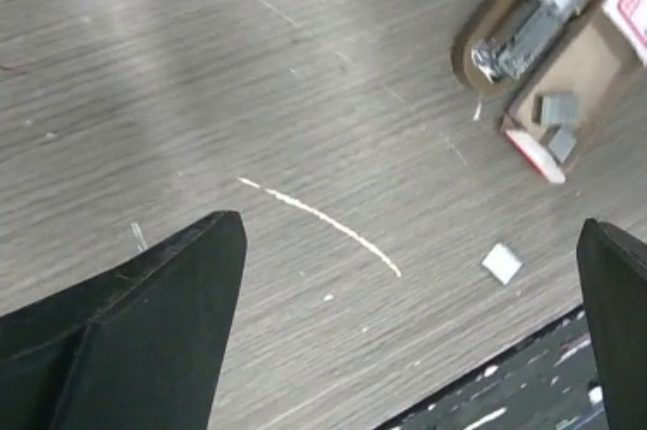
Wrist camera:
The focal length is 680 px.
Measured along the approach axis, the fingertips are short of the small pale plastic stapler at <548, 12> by 5 inches.
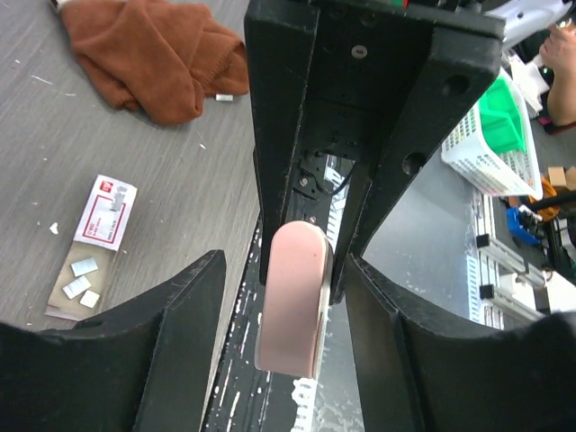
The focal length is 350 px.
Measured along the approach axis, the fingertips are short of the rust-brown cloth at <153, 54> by 11 inches.
